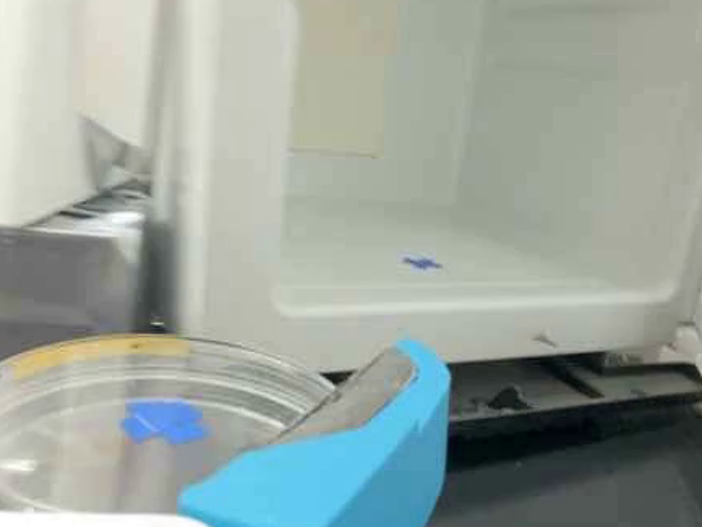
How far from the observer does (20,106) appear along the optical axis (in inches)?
11.19

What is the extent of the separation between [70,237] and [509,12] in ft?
1.450

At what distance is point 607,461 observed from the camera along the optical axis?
359mm

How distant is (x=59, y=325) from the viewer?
0.290 meters

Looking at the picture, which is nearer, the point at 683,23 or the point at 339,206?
the point at 683,23

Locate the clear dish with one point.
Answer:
[60,443]

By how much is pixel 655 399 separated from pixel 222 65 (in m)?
0.305

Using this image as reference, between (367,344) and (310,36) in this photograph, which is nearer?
(367,344)

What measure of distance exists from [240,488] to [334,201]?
540 millimetres

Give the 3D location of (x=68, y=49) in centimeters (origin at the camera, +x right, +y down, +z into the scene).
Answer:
(-11.8, -9.0, 31.1)

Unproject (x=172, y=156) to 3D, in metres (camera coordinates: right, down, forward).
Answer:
(-0.073, -0.044, 0.298)

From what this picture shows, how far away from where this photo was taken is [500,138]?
1.980 feet

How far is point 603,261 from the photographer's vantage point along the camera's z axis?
0.488 meters

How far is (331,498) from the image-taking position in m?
0.077

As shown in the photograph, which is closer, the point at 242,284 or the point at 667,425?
the point at 242,284

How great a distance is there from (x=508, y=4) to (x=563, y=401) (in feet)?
1.184

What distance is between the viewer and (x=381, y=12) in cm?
60.7

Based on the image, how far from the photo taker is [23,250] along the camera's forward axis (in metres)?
0.283
